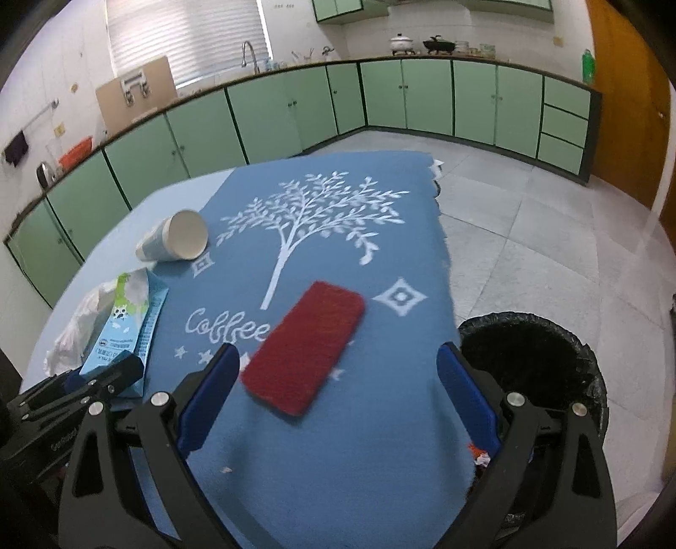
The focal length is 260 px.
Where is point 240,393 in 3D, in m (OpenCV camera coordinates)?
(-0.057, 0.068, 0.131)

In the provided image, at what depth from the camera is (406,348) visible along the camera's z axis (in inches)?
5.43

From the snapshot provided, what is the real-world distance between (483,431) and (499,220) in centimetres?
119.7

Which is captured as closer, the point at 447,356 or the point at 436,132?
the point at 447,356

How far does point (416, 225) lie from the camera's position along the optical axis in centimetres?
21.5

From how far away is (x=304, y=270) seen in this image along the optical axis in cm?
19.8

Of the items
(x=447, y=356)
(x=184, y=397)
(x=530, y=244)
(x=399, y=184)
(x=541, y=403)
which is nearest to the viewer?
(x=184, y=397)

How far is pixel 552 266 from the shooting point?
75.8 cm

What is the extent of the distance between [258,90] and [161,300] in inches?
70.60

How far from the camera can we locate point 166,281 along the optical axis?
0.723ft

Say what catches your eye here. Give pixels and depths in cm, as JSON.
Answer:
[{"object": "blue cloth", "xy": [338, 465], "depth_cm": 9.8}, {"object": "black-lined trash bin", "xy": [537, 363], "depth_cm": 34.8}]

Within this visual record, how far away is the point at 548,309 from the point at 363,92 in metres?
2.366

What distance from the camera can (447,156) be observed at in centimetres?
156.1

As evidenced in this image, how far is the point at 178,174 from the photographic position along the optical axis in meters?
1.291

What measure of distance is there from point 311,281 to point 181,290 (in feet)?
0.417

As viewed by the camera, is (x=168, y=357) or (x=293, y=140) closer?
(x=168, y=357)

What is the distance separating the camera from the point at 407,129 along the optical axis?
79.32 inches

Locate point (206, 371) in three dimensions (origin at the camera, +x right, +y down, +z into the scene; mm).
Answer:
(-51, 37, 85)
